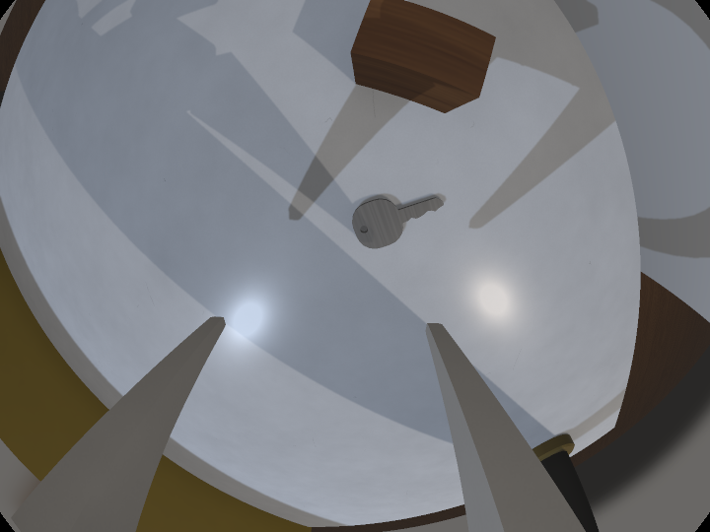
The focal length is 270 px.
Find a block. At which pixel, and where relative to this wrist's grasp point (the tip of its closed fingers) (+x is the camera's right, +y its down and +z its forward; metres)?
[420,54], offset (0.037, -0.097, -0.043)

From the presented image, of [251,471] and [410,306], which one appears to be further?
[251,471]

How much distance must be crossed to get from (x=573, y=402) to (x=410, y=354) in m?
0.233

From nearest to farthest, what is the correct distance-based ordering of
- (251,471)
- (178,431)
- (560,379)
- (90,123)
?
(90,123), (560,379), (178,431), (251,471)

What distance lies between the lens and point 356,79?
0.102 m

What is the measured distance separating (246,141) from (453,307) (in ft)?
0.504

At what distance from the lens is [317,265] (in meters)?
0.150

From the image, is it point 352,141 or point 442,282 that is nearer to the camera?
point 352,141

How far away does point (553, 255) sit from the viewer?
0.461 feet

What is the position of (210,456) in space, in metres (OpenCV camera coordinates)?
(-0.207, 0.273, 0.278)

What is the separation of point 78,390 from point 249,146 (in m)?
0.502

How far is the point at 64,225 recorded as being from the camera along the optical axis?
0.145 meters

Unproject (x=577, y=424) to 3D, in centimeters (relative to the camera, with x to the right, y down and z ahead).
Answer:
(30.0, 21.4, 22.9)

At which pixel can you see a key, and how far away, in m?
(387, 220), 0.135 m

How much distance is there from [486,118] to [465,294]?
102mm

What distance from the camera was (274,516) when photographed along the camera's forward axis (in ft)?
1.320

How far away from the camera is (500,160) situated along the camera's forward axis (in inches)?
4.77

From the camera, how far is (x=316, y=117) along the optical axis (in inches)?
4.65

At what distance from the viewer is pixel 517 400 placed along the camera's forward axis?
0.648 ft
